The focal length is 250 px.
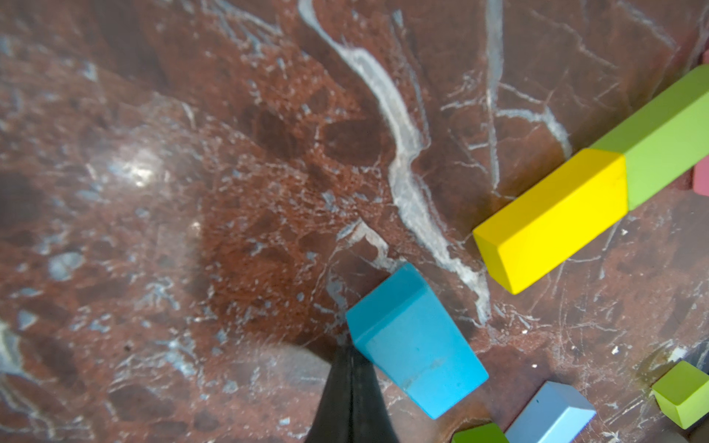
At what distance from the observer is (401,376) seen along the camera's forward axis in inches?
3.46

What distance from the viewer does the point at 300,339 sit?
0.09 metres

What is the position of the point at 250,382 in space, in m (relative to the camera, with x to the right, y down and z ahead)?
(-0.037, 0.055, 0.091)

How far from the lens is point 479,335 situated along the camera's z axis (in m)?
0.11

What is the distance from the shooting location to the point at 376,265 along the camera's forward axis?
8.6 cm

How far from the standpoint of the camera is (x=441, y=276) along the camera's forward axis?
0.10 m

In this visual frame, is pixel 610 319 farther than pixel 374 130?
Yes

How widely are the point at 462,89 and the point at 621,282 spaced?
138 millimetres

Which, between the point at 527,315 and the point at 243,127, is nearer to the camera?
the point at 243,127

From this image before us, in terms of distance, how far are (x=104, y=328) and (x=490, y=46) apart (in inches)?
5.23

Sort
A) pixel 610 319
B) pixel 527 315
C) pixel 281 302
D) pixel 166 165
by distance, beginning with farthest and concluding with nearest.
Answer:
pixel 610 319
pixel 527 315
pixel 281 302
pixel 166 165

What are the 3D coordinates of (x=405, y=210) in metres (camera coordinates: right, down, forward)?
(0.017, -0.003, 0.082)

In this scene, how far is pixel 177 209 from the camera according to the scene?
2.55 inches

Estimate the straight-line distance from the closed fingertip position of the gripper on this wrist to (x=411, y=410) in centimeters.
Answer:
5.3

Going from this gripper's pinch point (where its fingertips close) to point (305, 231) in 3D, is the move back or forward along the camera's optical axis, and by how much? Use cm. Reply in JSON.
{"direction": "back", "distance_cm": 2.0}

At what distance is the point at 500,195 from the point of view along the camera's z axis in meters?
0.09

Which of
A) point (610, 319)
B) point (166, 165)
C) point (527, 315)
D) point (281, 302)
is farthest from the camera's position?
point (610, 319)

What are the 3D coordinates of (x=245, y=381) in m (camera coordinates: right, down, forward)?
(-0.039, 0.055, 0.090)

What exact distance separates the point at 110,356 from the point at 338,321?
70mm

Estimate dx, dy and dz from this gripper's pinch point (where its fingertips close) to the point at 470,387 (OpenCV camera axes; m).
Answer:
(0.047, 0.011, 0.003)

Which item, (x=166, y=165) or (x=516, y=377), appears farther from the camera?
(x=516, y=377)

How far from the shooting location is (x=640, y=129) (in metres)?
0.08

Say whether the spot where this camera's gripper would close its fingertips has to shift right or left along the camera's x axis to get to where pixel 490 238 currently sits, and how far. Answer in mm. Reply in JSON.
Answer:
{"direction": "right", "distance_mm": 46}

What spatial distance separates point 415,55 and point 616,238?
0.413ft

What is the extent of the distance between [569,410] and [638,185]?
0.12m

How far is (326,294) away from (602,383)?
207 mm

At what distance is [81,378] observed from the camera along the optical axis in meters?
0.07
